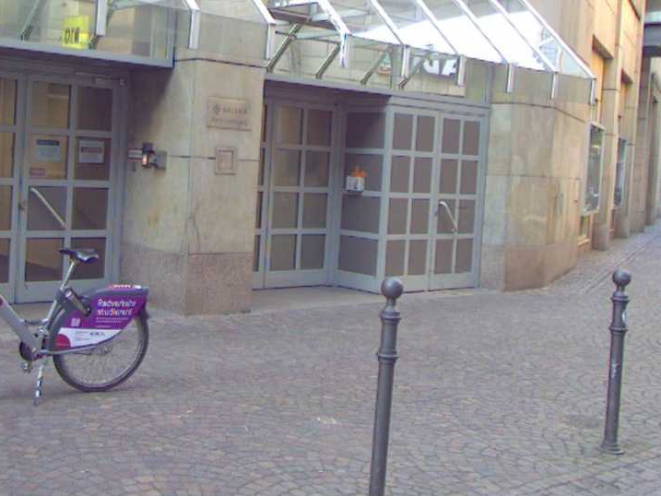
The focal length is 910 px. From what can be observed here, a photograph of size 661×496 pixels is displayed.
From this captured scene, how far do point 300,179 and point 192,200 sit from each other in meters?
3.27

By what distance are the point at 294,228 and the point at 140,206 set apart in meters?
2.77

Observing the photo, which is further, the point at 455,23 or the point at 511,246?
the point at 511,246

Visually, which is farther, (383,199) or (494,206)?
(494,206)

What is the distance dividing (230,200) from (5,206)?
2199mm

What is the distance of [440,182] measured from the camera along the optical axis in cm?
1203

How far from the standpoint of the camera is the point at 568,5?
14016mm

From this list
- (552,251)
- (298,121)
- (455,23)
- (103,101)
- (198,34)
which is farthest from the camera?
(552,251)

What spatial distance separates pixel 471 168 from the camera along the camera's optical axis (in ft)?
40.9

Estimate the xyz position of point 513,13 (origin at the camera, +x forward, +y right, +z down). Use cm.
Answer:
(1215, 227, -289)

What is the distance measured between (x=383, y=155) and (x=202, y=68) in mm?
3280

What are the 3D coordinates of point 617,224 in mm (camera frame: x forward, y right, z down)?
(25420, 7213, -636)

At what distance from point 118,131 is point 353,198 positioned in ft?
11.1

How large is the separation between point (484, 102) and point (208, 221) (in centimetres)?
517

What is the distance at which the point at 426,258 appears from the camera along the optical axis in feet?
39.2

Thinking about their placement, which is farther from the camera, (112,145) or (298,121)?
(298,121)

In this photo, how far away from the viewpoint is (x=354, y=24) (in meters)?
10.4

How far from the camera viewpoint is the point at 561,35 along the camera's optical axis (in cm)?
1369

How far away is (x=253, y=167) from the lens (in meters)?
10.7

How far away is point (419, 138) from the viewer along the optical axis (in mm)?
11573

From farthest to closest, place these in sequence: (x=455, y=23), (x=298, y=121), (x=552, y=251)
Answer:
(x=552, y=251) → (x=298, y=121) → (x=455, y=23)

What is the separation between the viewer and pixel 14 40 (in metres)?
8.89

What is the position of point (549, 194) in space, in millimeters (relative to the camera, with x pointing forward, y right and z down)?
(13815, 3044, -759)
